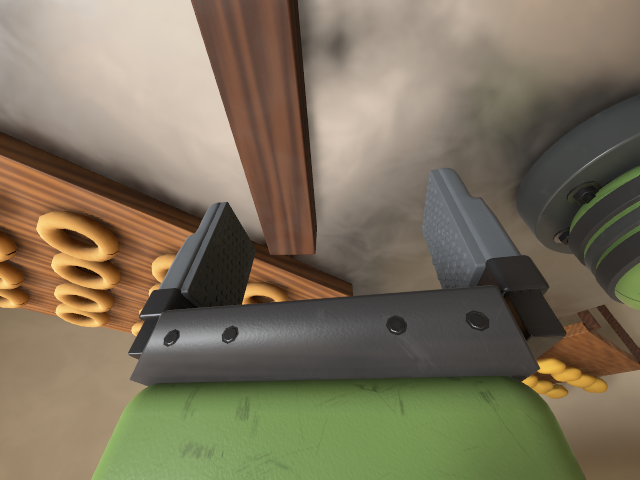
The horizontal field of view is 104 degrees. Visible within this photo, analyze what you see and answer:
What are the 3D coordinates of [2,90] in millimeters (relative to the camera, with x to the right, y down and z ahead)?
(-301, -142, 238)

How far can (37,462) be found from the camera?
190.6cm

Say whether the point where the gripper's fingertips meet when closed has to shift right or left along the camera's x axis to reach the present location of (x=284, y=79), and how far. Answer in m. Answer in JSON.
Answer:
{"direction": "left", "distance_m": 0.030}

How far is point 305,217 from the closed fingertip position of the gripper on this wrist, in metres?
0.148

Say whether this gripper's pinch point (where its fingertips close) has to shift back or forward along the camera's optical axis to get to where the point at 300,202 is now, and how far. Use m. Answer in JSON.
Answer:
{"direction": "forward", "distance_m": 0.131}

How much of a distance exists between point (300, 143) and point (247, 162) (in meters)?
0.053

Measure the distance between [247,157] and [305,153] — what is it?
0.172ft

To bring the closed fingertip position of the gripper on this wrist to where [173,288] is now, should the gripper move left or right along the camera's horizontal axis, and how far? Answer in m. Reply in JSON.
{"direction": "left", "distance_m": 0.057}

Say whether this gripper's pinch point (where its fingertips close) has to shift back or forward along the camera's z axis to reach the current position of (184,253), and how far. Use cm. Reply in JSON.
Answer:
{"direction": "back", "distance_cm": 2.7}

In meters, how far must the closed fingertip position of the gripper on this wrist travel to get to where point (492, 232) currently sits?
0.072

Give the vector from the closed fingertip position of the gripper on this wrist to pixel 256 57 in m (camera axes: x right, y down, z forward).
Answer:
(-0.048, -0.111, 0.040)

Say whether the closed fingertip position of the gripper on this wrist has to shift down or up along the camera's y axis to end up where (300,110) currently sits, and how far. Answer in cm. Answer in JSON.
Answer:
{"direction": "up", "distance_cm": 8.8}

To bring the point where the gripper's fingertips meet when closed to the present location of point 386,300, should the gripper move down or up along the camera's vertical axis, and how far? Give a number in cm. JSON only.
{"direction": "down", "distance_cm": 2.8}

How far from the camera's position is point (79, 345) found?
93.79 inches

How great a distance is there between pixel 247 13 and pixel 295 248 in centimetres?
22.1

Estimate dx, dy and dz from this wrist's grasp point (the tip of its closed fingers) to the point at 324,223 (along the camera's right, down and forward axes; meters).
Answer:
(0.002, -0.011, 0.221)

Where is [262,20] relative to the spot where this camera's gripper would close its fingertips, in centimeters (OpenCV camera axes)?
(-4.0, -12.4, 2.6)

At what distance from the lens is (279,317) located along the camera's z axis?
68 millimetres

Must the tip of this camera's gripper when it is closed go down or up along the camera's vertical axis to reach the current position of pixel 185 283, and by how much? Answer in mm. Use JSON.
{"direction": "down", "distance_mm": 29}

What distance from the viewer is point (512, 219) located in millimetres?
335
